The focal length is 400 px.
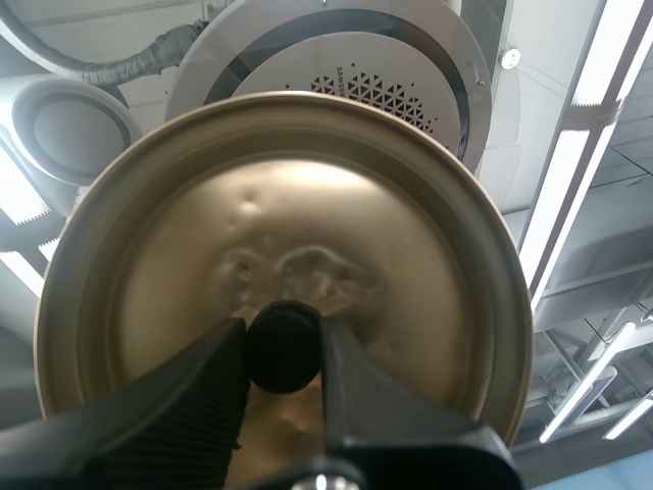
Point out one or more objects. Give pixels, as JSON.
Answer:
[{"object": "golden lid", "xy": [287, 260]}]

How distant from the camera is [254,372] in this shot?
125 millimetres

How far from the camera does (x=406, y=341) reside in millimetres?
152

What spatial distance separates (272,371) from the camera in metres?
0.12
